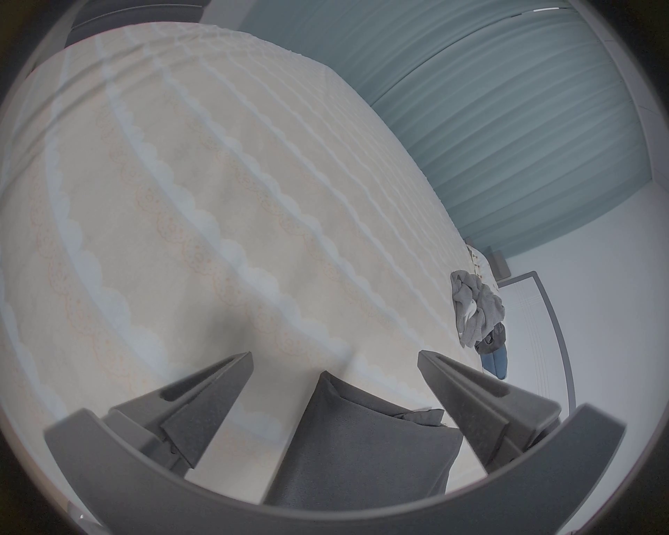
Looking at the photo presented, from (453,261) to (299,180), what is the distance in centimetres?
61.4

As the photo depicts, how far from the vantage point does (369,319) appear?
18.5 centimetres

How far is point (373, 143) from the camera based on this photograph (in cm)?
44.4

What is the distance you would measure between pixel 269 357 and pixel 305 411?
4.8cm

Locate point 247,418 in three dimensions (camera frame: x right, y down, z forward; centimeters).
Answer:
(-5.3, 9.2, 8.4)

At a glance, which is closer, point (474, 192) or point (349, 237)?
point (349, 237)

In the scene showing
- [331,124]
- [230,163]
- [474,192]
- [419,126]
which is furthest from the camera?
[474,192]

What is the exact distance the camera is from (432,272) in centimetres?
37.0

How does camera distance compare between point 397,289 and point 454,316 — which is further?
point 454,316

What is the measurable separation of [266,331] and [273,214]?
97mm

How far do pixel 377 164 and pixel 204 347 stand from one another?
1.501 feet

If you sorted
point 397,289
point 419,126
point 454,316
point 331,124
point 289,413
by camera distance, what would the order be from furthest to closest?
point 419,126
point 454,316
point 331,124
point 397,289
point 289,413

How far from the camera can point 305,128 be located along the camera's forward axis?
0.775 ft

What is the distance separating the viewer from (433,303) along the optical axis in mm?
319

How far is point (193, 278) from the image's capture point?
0.094 metres

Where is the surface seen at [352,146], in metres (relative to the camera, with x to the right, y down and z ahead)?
(0.037, -0.247, 0.325)

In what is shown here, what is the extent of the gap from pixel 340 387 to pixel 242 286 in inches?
4.16

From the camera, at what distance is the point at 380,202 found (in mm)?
306

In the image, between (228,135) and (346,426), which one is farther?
(228,135)

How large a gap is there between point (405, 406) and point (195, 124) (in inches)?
14.98

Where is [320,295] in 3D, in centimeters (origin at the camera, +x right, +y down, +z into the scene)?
(-1.1, 2.3, 15.5)

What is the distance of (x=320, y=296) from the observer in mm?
154

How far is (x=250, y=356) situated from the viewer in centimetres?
9.3
